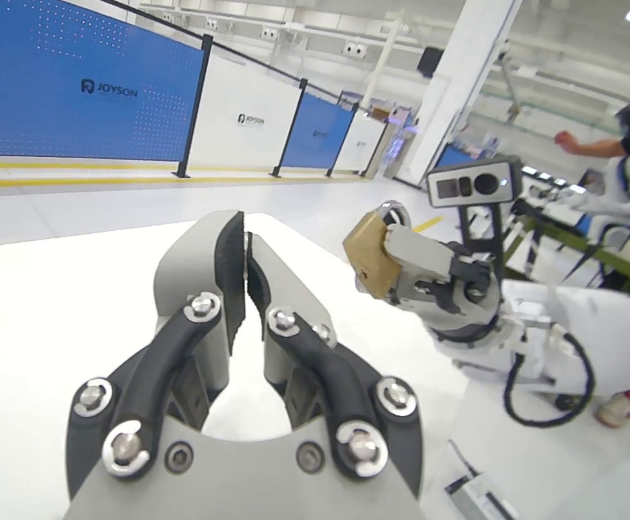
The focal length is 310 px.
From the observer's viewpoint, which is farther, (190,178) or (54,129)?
(190,178)

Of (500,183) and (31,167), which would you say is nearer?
(500,183)

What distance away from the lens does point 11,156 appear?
1.460m

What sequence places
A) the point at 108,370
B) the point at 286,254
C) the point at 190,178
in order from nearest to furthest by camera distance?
the point at 108,370 → the point at 286,254 → the point at 190,178

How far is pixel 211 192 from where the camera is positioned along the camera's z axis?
2483 mm

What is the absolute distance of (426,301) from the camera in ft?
0.796

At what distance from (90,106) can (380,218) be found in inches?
91.66

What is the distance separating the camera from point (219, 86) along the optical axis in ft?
8.117

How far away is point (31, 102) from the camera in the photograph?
4.636 feet

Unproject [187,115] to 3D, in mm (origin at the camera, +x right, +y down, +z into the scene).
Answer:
(-1044, -1200, 2353)

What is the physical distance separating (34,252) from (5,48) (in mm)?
1804

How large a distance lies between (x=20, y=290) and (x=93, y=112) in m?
2.044

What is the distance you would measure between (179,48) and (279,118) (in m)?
1.474

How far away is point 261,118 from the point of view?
3.111 m

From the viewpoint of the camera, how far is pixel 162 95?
2083 mm

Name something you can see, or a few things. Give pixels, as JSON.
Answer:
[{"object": "tall white column", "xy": [470, 45]}]

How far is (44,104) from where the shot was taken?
147.6 cm

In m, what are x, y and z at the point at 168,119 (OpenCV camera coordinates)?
(-1.149, -1.123, 2.226)
